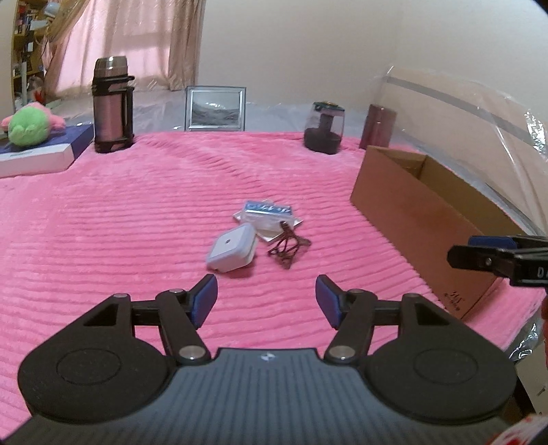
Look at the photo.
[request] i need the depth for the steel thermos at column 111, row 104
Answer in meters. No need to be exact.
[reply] About 0.57 meters from the camera.
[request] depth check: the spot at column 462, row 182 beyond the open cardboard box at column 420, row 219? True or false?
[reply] True
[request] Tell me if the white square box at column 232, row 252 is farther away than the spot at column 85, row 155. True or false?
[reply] False
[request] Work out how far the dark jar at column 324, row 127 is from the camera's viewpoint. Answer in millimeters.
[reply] About 756 millimeters from the camera.
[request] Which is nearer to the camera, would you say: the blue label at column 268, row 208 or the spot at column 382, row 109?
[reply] The blue label at column 268, row 208, it seems.
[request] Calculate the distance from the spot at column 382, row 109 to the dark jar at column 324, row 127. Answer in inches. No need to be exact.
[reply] The distance is about 10 inches.
